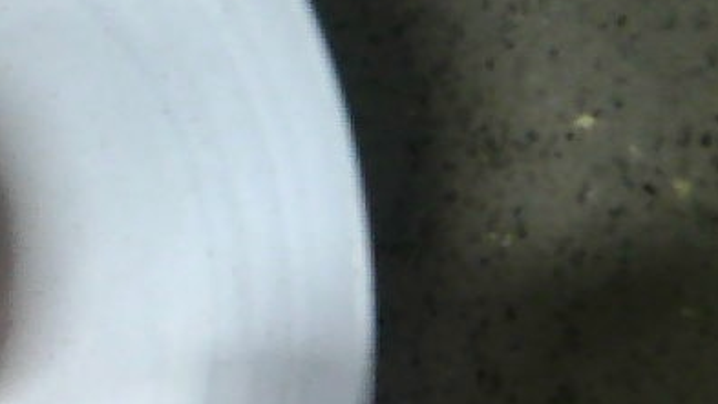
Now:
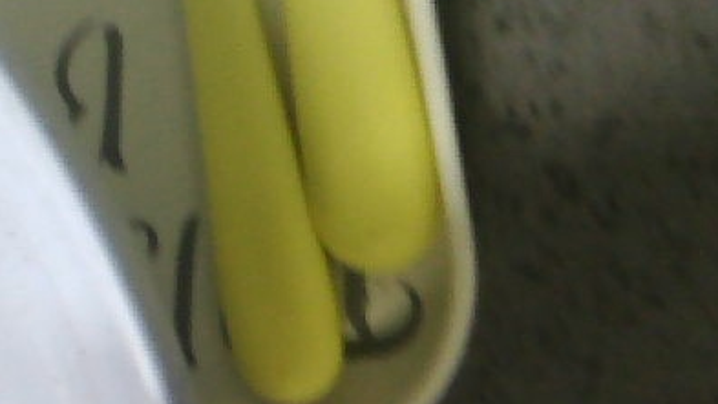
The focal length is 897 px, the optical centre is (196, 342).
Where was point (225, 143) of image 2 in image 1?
out of view
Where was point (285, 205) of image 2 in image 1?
out of view
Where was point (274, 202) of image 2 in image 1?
out of view
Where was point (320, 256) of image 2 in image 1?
out of view
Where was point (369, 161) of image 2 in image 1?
out of view
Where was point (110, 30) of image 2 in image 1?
out of view
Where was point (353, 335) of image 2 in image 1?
out of view
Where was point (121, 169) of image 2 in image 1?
out of view
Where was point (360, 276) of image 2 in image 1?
out of view
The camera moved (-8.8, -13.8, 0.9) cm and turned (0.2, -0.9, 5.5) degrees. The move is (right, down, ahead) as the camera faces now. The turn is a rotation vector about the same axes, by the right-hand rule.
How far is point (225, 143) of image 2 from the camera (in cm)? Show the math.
In image 1: out of view, so can't triangulate
Estimated depth ≈ 16.5 cm
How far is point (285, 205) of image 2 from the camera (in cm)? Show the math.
In image 1: out of view, so can't triangulate
Estimated depth ≈ 16.1 cm
